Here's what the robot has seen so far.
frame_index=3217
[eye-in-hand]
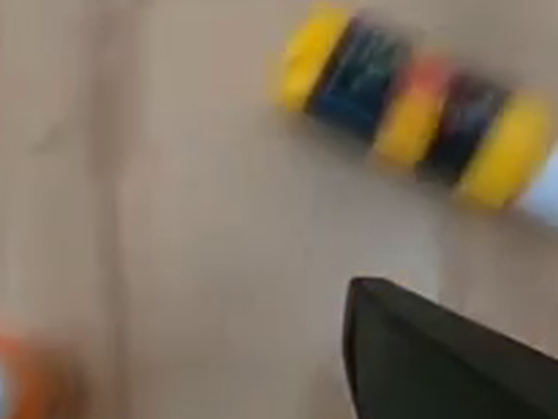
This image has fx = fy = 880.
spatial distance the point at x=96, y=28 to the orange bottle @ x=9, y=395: 15 cm
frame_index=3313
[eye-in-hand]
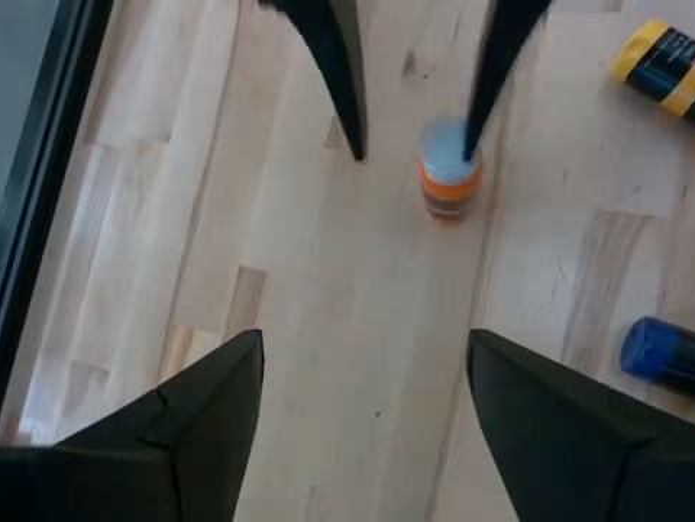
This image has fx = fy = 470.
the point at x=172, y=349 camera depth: 34 cm
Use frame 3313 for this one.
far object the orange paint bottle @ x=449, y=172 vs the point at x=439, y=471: the point at x=439, y=471
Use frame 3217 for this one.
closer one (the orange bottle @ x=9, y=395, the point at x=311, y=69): the orange bottle @ x=9, y=395
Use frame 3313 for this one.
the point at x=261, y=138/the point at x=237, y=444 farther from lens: the point at x=261, y=138
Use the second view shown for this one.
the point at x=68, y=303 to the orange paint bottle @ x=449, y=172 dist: 32 cm
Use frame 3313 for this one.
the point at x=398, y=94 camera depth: 33 cm
